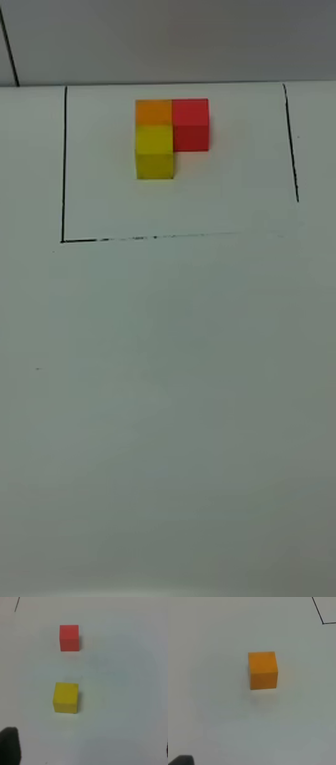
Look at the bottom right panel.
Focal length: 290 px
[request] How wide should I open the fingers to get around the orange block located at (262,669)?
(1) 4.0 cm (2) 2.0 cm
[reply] (1)
